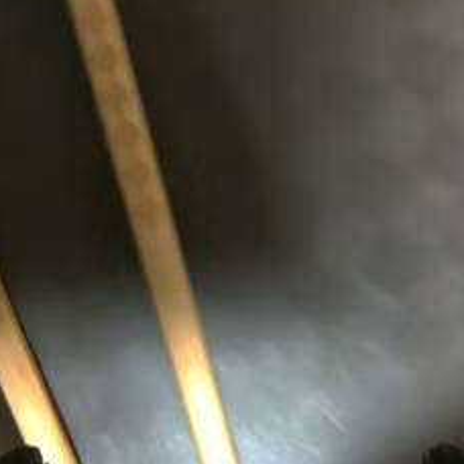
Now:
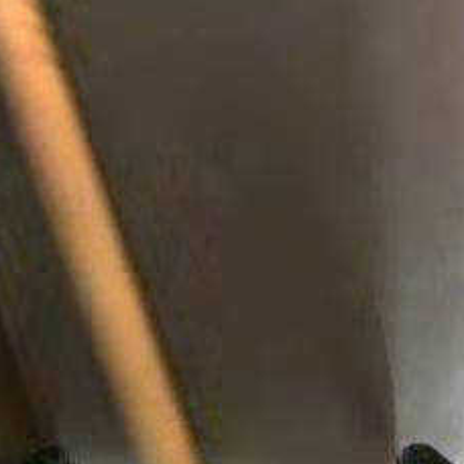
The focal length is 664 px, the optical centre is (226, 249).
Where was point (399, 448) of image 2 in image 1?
on the gripper
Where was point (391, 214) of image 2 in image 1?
[230, 131]
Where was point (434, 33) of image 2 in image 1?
out of view
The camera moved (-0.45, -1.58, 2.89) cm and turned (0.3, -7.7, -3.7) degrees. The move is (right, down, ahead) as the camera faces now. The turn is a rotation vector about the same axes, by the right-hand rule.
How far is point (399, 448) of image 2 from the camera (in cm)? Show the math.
Match in image 1: it moves with the camera, so can't triangulate
Depth ≈ 10.1 cm
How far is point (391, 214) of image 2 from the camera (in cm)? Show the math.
Match in image 1: (230, 131)
Lens distortion: small
Without the rotation = (230, 131) rotated by (-0.3, 7.7, 3.7) degrees = (327, 137)
Disparity in y = 137 - 214 = -77 px
Pixels from centre = 137 - 249 = -112 px
Depth = (focal length * move down - pixels from centre * move ahead) / disparity = (664 * (-1.58) - (-112) * 2.89) / (-77) = (-1049.12 - (-323.68)) / (-77) = -725.44 / (-77) = 9.4 cm
